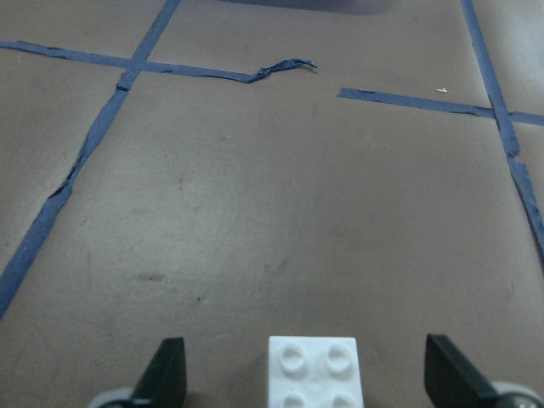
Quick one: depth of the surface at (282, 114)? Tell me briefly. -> 24.2 cm.
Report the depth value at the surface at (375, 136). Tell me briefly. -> Depth: 23.5 cm.
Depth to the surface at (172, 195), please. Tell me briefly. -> I'd estimate 20.1 cm.
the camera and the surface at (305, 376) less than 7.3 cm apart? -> no
